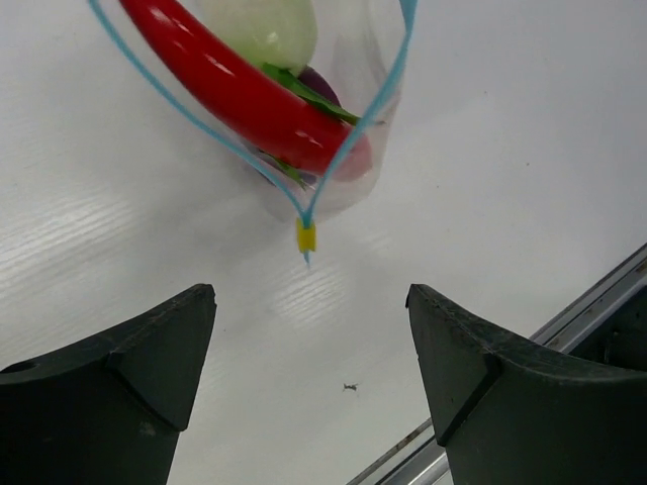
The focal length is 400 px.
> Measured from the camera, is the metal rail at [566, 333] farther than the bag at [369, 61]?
Yep
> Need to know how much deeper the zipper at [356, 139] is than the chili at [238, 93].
About 3.7 cm
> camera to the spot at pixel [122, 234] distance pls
About 25.3 cm
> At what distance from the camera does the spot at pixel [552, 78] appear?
About 39.9 cm
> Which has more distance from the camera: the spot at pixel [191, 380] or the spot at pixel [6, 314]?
The spot at pixel [6, 314]
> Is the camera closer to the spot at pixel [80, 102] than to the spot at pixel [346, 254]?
Yep
